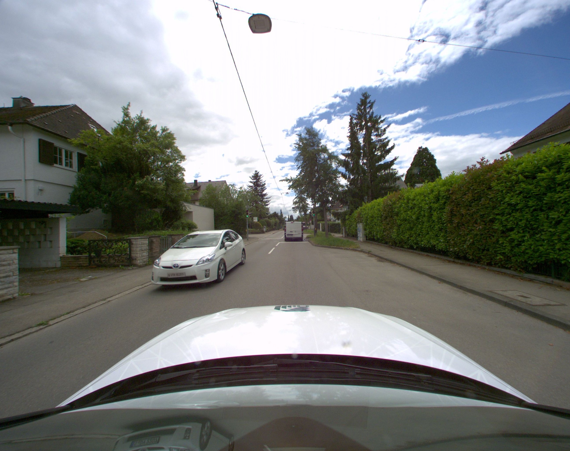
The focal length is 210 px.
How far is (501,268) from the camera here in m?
5.85

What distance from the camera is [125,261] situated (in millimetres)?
8402

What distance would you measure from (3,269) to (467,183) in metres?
12.0

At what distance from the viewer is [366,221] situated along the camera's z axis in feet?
52.6

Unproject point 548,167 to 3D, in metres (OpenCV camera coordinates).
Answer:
(5.68, -1.23, 4.67)

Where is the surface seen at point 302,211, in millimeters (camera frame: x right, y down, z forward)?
(2848, -2532, 44155)

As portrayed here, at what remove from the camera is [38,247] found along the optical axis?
852 centimetres

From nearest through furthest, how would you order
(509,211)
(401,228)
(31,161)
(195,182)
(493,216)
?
(509,211) → (493,216) → (401,228) → (31,161) → (195,182)

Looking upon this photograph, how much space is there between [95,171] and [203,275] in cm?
1224

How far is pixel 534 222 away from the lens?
4.94m

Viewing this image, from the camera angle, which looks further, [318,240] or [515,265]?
[318,240]

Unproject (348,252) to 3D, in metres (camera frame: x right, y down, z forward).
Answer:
(3.12, 1.49, 11.25)

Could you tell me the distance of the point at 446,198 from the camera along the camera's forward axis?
25.0 ft

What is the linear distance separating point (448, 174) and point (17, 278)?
41.5ft

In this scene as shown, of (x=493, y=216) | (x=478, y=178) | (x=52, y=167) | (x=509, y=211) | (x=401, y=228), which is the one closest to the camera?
(x=509, y=211)

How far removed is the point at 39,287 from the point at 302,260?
8059 millimetres

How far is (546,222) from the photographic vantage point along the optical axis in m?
4.68

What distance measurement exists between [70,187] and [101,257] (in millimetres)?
9200

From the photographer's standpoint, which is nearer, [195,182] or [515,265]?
[515,265]

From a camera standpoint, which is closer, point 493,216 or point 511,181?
point 511,181

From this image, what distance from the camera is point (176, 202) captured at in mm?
15350

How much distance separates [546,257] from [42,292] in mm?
11800

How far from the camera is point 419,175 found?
233ft
